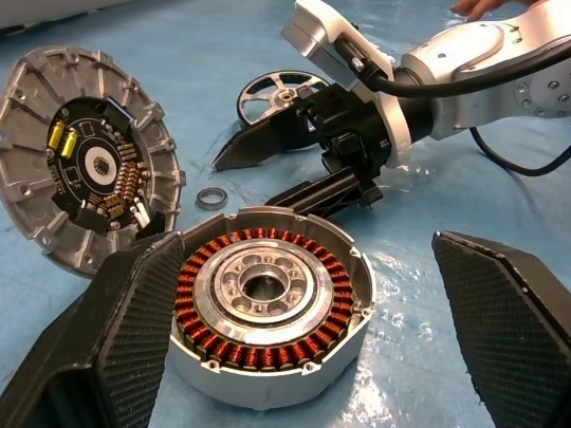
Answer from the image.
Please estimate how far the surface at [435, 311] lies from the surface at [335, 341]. About 73 mm
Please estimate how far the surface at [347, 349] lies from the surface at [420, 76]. About 170 mm
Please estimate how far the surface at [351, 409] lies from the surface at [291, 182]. About 152 mm
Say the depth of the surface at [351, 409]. About 166 mm
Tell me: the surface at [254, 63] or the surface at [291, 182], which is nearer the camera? The surface at [291, 182]
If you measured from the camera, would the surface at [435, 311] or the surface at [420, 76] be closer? The surface at [435, 311]
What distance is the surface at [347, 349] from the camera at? About 155 mm
